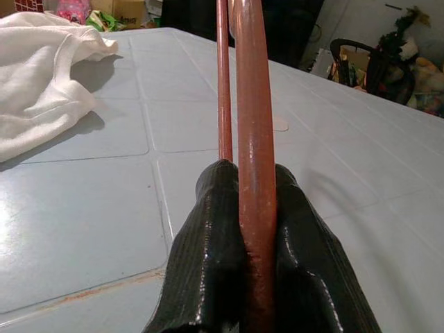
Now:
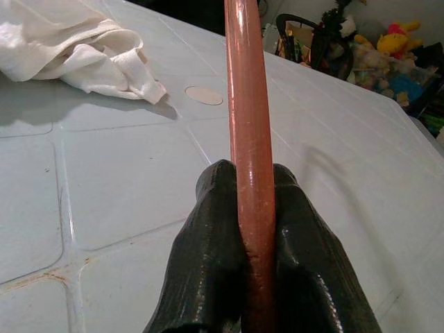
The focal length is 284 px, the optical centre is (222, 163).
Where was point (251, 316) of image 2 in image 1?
on the gripper
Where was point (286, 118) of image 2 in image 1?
[350, 145]
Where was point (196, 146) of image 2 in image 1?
hidden
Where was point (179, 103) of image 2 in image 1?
hidden
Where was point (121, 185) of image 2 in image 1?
hidden
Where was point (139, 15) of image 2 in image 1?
[206, 47]
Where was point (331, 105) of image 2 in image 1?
[396, 132]
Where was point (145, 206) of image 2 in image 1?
hidden
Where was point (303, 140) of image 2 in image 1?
[369, 167]
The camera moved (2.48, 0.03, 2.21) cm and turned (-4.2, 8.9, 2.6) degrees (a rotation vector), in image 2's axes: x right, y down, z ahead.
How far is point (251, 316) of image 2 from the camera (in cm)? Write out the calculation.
In image 1: it moves with the camera, so can't triangulate
Depth: about 6.1 cm
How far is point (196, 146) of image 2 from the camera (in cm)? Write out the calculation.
In image 1: hidden, so can't triangulate
Depth: about 25.9 cm
